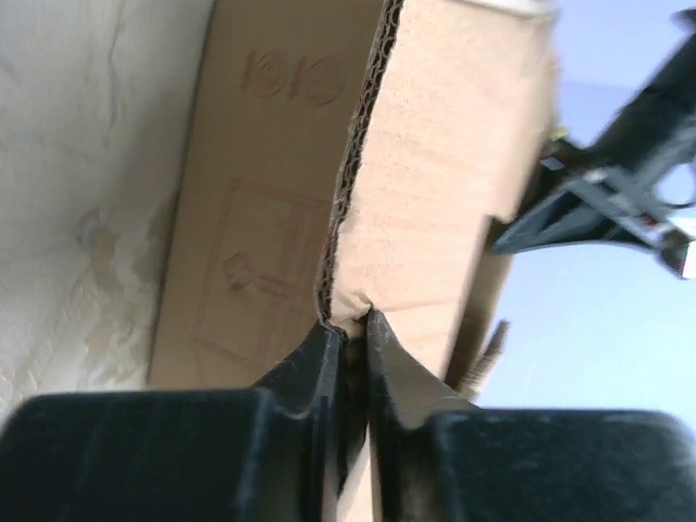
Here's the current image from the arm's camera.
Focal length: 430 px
Figure out whether point (290, 225) or point (584, 75) is nearer the camera. Point (290, 225).
what depth is point (126, 322) at 24.6 cm.
how far point (584, 75) from point (290, 225) 76.8 cm.
If I'm looking through this camera, how far away is point (127, 352)? 25.2 cm.
Taking 30 cm as the threshold, is point (33, 63) beyond it from the camera? True or false? False.
the depth at point (199, 133)? 23.3 cm.
